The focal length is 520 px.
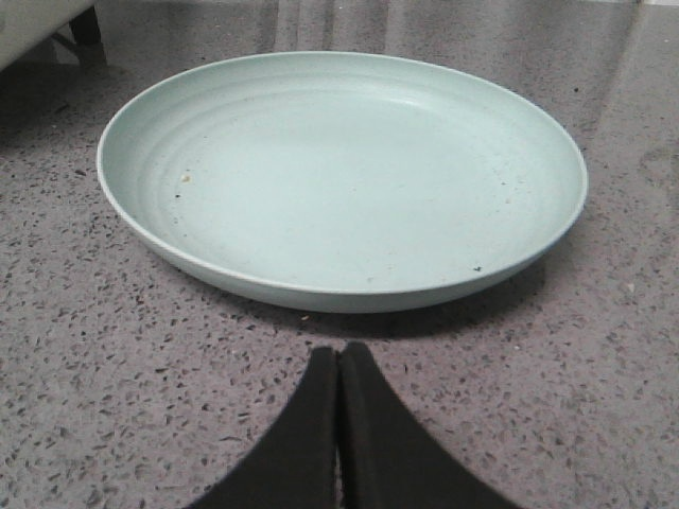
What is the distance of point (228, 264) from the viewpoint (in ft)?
0.63

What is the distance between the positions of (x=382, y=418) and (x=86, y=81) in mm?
319

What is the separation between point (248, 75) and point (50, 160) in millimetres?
110

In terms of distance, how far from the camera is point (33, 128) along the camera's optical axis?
27.3cm

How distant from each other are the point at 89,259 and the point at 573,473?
0.17 m

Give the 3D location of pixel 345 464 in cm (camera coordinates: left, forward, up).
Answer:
(0.0, 9.2, -3.9)

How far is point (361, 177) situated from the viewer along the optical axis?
0.24 meters

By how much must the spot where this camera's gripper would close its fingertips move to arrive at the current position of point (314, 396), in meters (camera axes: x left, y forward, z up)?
(0.006, -0.027, 0.005)

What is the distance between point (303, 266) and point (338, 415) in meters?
0.11

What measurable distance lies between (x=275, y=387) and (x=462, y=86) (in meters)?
0.20

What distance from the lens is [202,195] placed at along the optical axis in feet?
0.74

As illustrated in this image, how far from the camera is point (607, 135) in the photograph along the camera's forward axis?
29.8 cm

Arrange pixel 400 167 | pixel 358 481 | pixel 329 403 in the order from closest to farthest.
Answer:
pixel 358 481
pixel 329 403
pixel 400 167

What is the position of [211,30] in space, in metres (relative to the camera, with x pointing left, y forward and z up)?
(0.104, 0.413, 0.168)

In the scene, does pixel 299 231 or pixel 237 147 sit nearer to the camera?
pixel 299 231

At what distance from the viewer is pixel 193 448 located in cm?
14.0

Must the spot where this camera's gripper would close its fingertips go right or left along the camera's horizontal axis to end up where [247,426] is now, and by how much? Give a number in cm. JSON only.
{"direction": "left", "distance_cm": 2.7}

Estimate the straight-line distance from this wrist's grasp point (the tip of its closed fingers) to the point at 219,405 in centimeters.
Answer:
5.1

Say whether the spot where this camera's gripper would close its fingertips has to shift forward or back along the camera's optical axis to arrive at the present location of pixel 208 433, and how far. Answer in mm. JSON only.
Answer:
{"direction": "forward", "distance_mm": 26}

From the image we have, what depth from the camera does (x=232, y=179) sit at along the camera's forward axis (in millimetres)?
237

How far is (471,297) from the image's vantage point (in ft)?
0.62

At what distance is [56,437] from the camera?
14.0cm

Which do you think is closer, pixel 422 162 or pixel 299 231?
pixel 299 231

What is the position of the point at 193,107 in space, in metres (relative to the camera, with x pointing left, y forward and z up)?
(0.077, 0.267, 0.070)

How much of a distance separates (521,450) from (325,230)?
0.11 metres

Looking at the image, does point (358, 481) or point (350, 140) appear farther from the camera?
point (350, 140)

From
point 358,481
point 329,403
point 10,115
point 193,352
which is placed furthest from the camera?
point 10,115
